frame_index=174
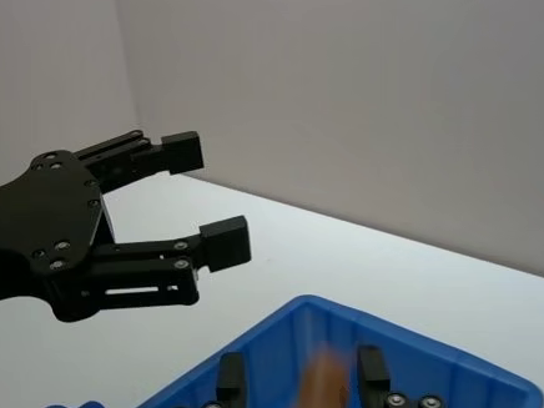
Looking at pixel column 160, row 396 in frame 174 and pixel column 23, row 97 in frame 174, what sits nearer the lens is pixel column 160, row 396 in frame 174.
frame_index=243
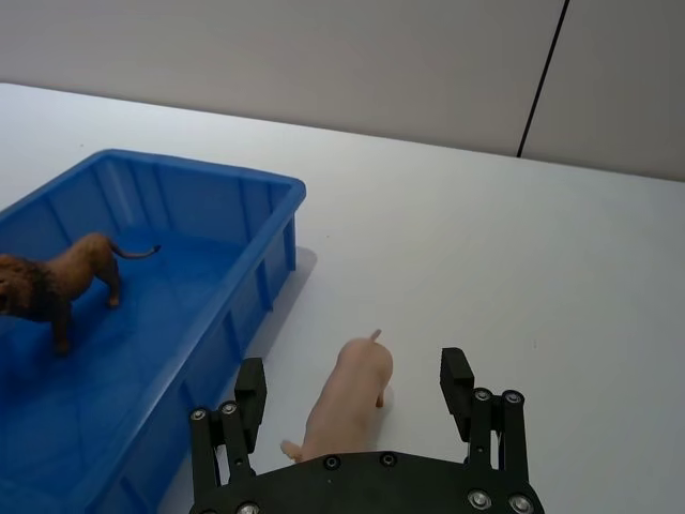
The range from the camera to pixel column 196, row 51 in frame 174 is 73.4 centimetres.
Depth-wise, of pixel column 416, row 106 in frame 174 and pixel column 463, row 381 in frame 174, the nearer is pixel column 463, row 381 in frame 174.
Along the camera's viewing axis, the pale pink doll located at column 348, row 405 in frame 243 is 20.5 centimetres out.
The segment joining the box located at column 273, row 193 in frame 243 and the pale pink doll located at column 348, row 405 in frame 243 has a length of 17.6 centimetres.
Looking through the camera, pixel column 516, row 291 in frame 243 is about 33.7 centimetres away.
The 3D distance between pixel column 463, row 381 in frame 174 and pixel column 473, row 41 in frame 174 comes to 33.6 centimetres.
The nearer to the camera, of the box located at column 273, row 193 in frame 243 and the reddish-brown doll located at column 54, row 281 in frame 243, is the reddish-brown doll.
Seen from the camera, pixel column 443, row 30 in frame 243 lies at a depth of 44.7 centimetres.
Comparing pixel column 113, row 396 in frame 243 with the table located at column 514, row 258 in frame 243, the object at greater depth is the table located at column 514, row 258 in frame 243.
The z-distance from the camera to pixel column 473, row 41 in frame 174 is 48.0 centimetres.
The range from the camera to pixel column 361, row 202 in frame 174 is 63.5 centimetres.
